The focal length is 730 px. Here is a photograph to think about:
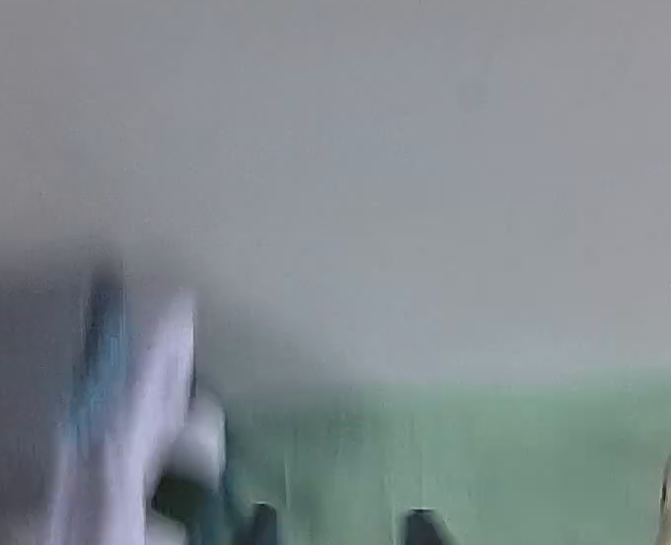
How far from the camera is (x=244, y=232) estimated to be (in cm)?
32.1

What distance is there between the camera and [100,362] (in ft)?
0.822

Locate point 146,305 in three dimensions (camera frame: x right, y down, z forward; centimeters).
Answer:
(-7.6, 1.2, 28.9)

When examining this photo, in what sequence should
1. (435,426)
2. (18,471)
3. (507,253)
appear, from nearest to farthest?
1. (18,471)
2. (507,253)
3. (435,426)

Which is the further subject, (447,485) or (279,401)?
(279,401)

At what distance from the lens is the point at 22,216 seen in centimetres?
33.2

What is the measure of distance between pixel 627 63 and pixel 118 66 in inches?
7.31

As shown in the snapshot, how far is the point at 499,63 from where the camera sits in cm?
24.6

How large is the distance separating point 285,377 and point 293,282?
0.072 meters

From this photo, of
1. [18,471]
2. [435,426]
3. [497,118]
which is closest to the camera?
[18,471]

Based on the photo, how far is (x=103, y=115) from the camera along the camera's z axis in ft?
0.939

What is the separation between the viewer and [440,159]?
0.912ft

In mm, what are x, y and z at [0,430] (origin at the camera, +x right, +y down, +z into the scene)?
(-115, 52, 231)

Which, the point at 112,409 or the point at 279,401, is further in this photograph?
the point at 279,401

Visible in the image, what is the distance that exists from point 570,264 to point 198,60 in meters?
0.172

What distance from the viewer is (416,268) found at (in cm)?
32.1

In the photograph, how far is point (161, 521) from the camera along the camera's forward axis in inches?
10.75

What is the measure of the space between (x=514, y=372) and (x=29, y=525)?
238 mm

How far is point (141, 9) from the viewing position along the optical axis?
0.250 meters

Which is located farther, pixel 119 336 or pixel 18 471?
pixel 119 336

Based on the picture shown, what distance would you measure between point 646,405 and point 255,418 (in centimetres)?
20.7

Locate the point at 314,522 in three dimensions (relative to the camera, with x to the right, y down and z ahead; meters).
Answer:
(-0.011, 0.122, 0.346)
